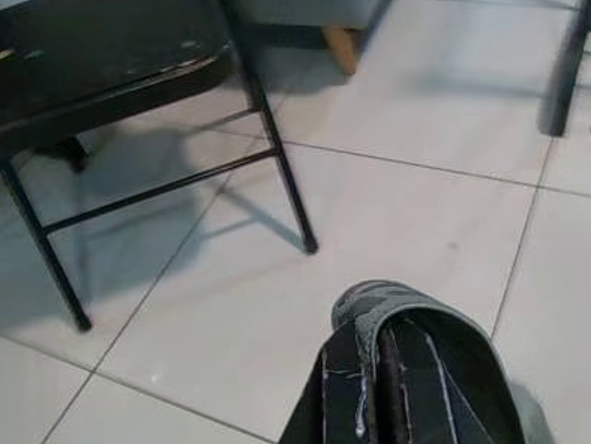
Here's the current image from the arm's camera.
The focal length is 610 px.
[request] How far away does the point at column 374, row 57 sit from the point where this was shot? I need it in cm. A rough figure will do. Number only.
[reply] 132
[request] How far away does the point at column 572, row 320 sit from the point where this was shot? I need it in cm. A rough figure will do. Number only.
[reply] 84
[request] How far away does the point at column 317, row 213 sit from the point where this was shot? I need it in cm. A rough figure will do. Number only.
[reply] 106
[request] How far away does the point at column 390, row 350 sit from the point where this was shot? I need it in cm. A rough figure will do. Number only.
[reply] 9
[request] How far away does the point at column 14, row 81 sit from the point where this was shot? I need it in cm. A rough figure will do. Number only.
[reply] 81
